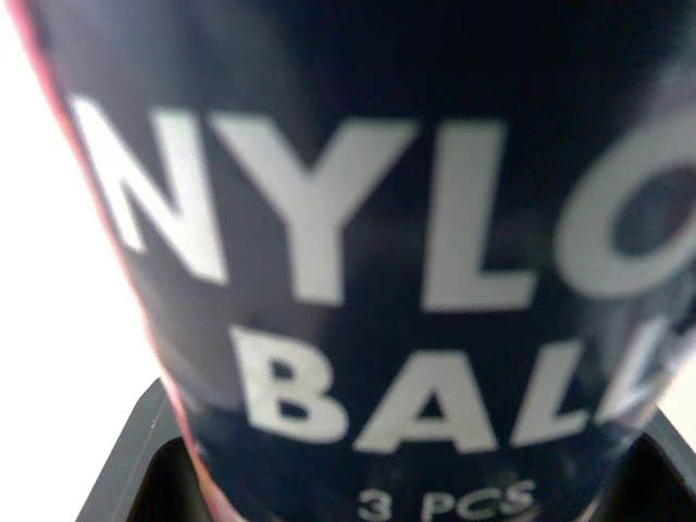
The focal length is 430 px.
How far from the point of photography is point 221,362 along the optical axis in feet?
0.171

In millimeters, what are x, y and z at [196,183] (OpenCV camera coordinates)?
(-15, -8, 42)

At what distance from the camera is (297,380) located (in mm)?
50

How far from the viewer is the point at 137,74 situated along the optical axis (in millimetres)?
38

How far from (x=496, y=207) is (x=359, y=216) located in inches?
0.49

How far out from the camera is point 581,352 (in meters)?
0.048

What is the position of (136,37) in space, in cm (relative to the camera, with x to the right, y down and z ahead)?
(-1.8, -1.9, 3.7)

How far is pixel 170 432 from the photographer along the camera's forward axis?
6.4 cm

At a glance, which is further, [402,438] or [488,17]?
[402,438]

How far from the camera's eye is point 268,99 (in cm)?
3.7

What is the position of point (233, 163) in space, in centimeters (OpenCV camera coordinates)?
(-1.1, -0.9, 4.0)

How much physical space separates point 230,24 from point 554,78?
2.7cm

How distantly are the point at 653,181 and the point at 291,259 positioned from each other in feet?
0.115

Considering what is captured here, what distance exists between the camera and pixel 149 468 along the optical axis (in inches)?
2.35

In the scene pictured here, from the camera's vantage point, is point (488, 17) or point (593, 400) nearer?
point (488, 17)

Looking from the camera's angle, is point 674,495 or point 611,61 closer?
point 611,61

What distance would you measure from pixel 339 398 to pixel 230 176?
2.8 cm

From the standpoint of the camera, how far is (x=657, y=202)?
4.1cm

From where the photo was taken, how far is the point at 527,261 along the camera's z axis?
0.041 m

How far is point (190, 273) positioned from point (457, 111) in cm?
3.2

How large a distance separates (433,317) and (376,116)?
21mm
